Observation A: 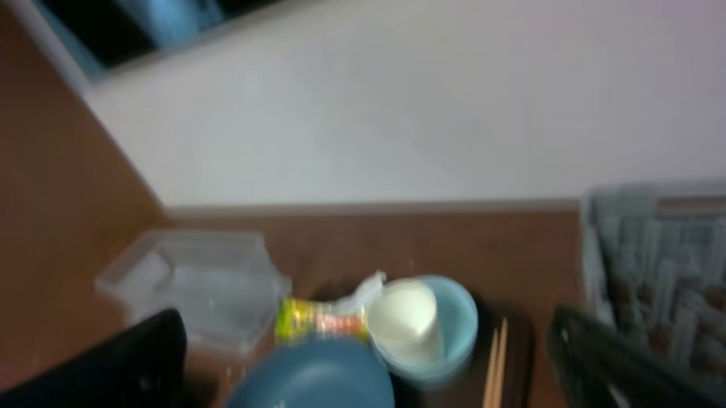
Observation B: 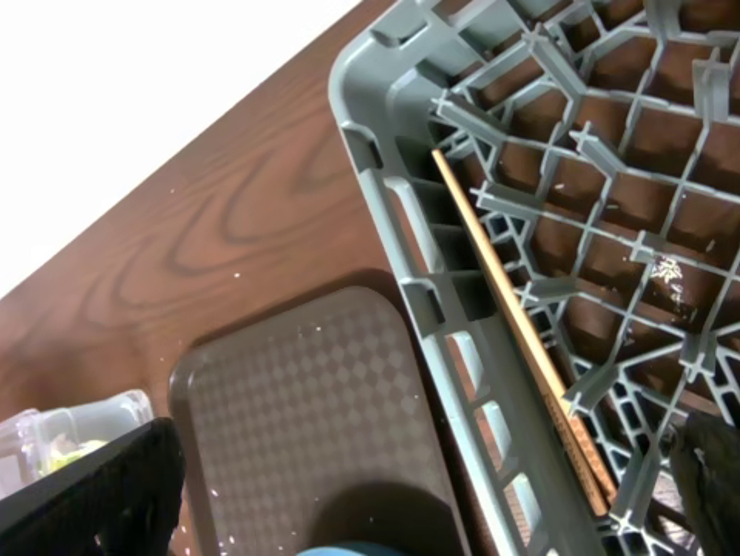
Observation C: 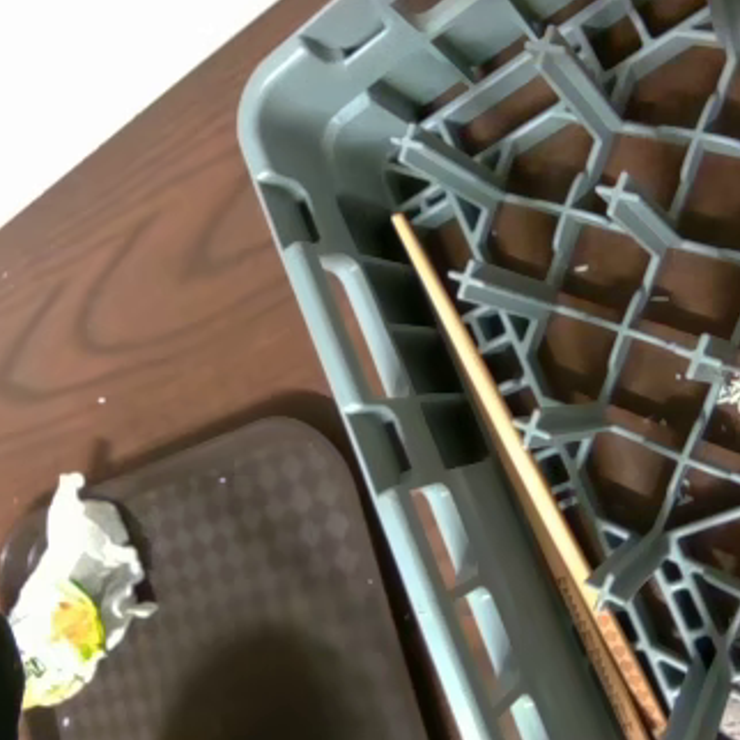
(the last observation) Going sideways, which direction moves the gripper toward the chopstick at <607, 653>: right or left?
right
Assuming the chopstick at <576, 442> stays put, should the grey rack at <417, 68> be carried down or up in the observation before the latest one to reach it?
down
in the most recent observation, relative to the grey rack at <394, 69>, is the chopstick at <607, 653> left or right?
right
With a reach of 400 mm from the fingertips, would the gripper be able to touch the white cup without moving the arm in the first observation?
yes
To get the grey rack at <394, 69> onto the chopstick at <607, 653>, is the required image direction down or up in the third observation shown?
down
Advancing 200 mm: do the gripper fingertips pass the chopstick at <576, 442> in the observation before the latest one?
yes
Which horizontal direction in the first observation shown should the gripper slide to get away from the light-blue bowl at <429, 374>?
left
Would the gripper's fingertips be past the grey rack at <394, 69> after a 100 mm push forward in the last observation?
no
